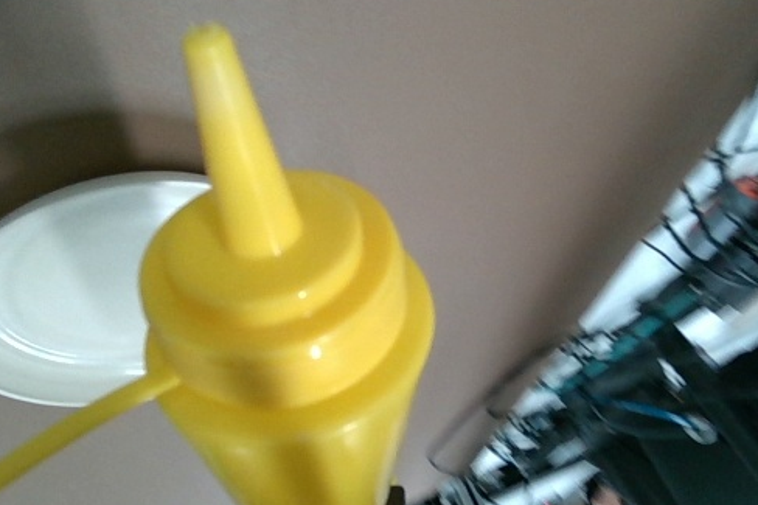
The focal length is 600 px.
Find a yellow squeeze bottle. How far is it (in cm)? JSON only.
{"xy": [288, 300], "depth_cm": 7.1}
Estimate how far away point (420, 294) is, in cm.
9.0
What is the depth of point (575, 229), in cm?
52.1
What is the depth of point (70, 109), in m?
0.253
